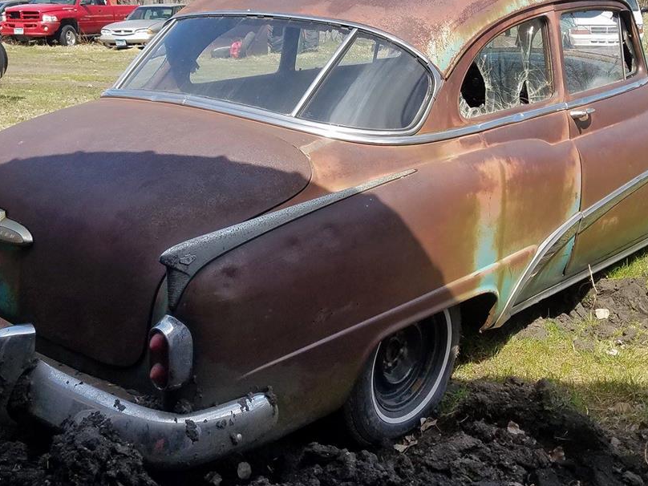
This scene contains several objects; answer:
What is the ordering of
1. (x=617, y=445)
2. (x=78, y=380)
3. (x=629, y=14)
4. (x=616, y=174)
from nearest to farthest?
(x=78, y=380), (x=617, y=445), (x=616, y=174), (x=629, y=14)

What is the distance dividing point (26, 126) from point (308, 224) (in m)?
1.57

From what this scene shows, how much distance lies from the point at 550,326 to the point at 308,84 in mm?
1835

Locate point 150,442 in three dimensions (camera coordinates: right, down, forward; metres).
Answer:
(-0.51, 0.59, 2.45)

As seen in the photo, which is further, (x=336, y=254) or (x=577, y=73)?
(x=577, y=73)

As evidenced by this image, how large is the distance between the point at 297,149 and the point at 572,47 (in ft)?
6.15

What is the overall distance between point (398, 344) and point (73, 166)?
1.41 m

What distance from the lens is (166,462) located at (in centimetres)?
247

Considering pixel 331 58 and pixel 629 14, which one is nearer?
pixel 331 58

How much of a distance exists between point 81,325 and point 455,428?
1539 millimetres

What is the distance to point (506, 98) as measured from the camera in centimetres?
382

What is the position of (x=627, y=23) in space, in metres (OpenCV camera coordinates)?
(1.74, -1.26, 4.76)

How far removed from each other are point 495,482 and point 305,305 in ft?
3.01

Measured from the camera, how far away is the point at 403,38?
11.5 feet

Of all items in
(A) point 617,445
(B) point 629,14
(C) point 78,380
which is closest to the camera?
(C) point 78,380

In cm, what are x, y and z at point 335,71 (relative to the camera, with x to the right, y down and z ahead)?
(5, -72, 346)

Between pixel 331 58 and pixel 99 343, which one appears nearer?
pixel 99 343

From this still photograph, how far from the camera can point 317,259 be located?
8.73 ft

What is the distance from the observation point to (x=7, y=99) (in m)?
11.5

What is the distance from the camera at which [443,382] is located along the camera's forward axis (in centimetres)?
340

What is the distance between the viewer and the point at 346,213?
2.82m

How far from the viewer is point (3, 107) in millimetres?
10671

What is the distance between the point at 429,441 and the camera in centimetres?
326
